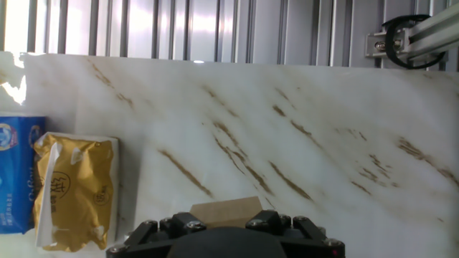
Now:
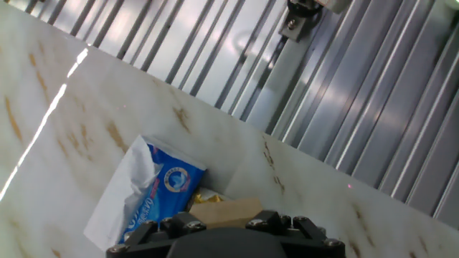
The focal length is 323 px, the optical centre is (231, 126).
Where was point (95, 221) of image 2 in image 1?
out of view
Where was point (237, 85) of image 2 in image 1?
[41, 20]
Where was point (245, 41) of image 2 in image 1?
out of view
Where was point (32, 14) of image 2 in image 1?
out of view
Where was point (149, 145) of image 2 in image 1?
out of view
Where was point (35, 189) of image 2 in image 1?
out of view
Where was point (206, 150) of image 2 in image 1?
[39, 99]
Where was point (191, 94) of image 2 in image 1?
[0, 50]
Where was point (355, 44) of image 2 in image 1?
out of view
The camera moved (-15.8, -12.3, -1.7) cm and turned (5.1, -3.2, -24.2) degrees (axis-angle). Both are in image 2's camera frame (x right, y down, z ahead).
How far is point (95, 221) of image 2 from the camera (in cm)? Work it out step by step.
Match in image 1: out of view, so can't triangulate
Depth: about 39.6 cm
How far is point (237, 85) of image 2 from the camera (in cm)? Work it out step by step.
Match in image 1: (41, 20)
Lens distortion: small
Without the rotation = (41, 20) rotated by (-5.1, 3.2, 24.2) degrees = (120, -8)
Shift in x = 120 - 237 = -117 px
Pixels from centre = 120 - 231 = -111 px
Depth = (focal length * move right - pixels from centre * move ahead) / shift = (323 * (-15.8) - (-111) * (-1.7)) / (-117) = (-5103.4 - 188.7) / (-117) = -5292.1 / (-117) = 45.2 cm
